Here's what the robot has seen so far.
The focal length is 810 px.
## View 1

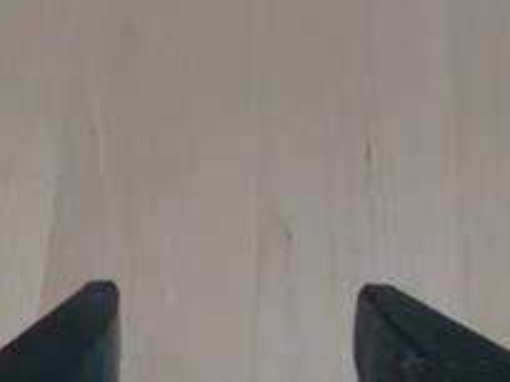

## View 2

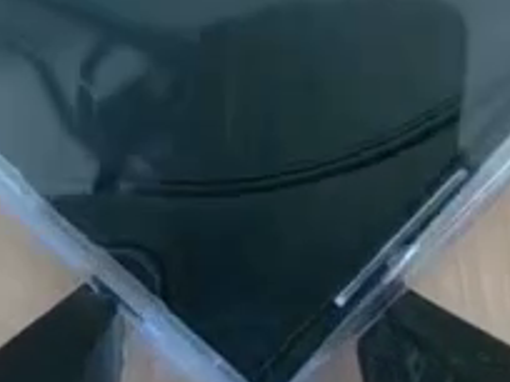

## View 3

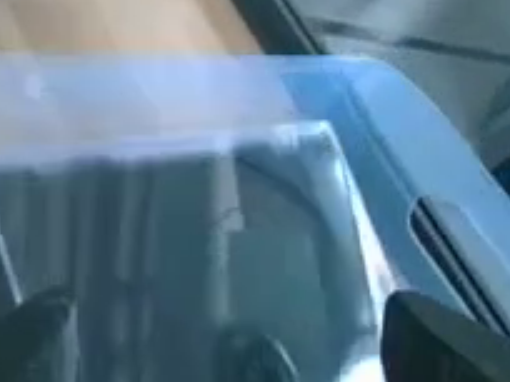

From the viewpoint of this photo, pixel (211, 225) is 19 centimeters away.
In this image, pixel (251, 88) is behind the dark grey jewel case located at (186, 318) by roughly 5 centimeters.
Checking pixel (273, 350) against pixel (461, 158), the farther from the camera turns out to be pixel (461, 158).
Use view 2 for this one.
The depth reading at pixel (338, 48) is 11 centimeters.
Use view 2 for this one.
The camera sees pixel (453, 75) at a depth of 11 centimeters.
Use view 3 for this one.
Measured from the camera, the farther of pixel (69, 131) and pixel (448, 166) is pixel (448, 166).
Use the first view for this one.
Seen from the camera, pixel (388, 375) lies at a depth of 9 centimeters.
